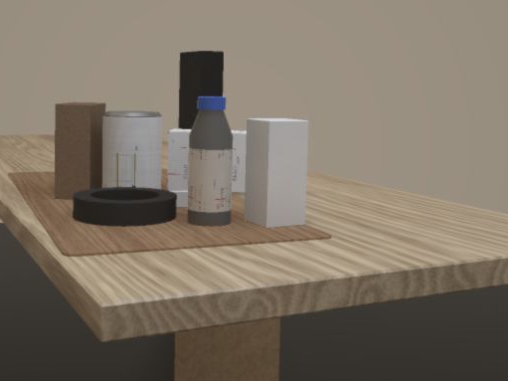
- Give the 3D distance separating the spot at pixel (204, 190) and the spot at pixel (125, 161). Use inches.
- Approximately 6.4 in
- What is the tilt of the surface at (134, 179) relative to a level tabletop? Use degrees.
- Approximately 90 degrees
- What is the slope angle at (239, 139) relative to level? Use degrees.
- Approximately 90 degrees
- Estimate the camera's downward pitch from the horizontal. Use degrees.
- Approximately 9 degrees
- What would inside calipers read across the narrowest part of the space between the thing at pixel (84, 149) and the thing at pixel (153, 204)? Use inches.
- Approximately 2.3 in
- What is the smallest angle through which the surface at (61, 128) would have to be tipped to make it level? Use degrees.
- Approximately 90 degrees
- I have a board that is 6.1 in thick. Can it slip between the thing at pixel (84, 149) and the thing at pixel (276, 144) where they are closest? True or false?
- True
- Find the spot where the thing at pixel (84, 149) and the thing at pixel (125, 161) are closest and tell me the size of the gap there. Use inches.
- Approximately 0.5 in
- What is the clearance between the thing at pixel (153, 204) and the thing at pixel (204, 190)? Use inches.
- Approximately 0.6 in
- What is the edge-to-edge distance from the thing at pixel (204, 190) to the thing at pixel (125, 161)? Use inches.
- Approximately 4.5 in
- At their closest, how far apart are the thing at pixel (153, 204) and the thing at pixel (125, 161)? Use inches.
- Approximately 1.0 in
